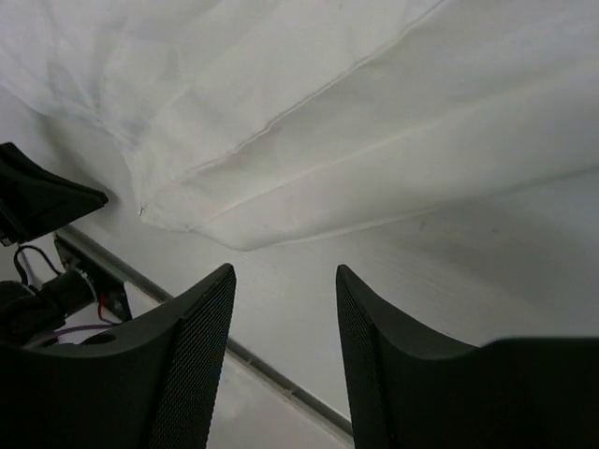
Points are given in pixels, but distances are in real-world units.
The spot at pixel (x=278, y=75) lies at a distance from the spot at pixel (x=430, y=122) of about ninety-three millimetres.
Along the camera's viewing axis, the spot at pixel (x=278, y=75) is two hundred seventeen millimetres out.
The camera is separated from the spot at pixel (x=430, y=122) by one hundred eighty-three millimetres.
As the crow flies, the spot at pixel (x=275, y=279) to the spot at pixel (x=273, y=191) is eighty-nine millimetres.
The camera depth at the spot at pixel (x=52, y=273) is six hundred ninety-nine millimetres.
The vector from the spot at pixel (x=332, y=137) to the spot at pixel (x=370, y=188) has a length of thirty-seven millimetres.
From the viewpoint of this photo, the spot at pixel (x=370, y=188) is two hundred twenty millimetres away.
